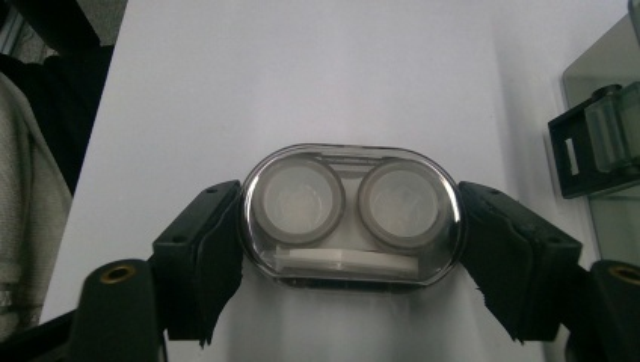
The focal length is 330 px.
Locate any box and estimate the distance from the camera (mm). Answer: <603, 136>, 89mm
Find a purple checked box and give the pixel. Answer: I can't see the purple checked box here.
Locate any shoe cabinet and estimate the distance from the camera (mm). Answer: I don't see any shoe cabinet in this image.
